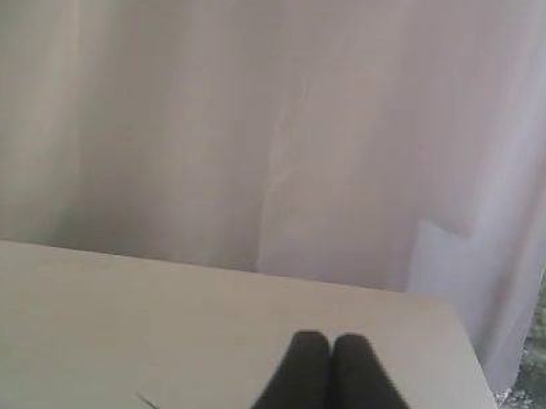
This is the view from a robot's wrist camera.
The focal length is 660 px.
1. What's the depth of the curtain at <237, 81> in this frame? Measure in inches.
33.9 inches
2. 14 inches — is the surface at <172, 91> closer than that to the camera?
No
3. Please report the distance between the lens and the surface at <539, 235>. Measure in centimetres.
94.7 centimetres
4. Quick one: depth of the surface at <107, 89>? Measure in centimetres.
87.0 centimetres
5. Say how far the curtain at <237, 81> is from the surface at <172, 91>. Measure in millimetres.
84 millimetres
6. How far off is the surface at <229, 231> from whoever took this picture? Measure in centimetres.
94.5 centimetres
